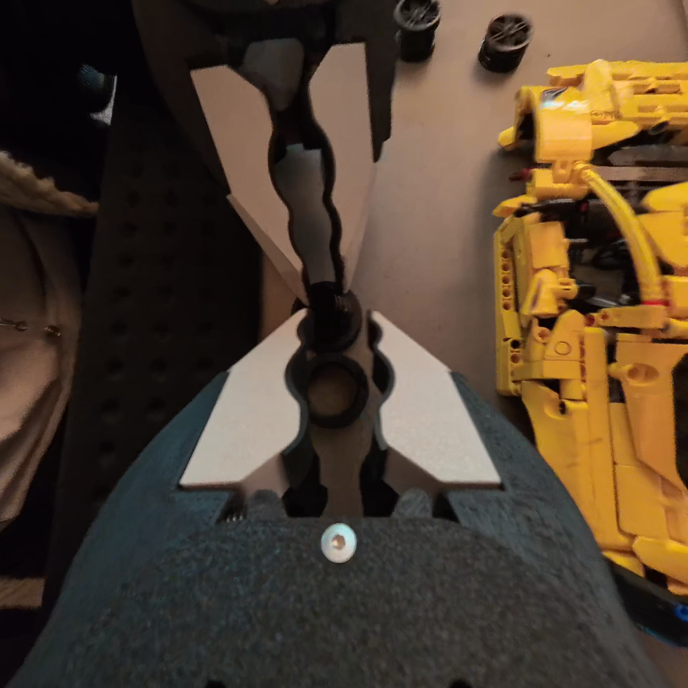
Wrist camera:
Prompt: How far is point (175,276) located from the black tyre at (337,389)? Tell me briefly.
Response: 11.8 cm or so.

Prompt: Could you estimate how far point (629,70) is from the camera? Tell me briefly.
Response: Depth: 15.3 cm.

Prompt: Is point (123,506) more in the foreground than the black tyre at (337,389)?
Response: yep

Prompt: Tell me the distance between the camera and point (11,299). Tell me briefly.
Response: 20.7 cm.

